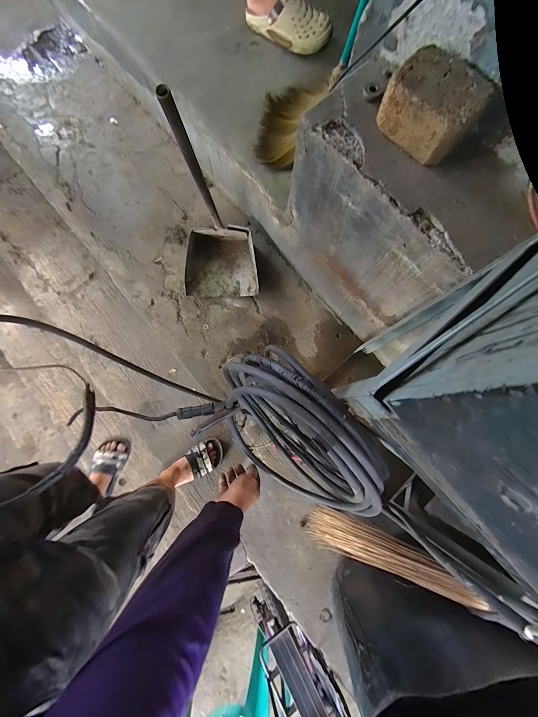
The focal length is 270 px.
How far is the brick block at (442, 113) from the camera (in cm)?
47.0
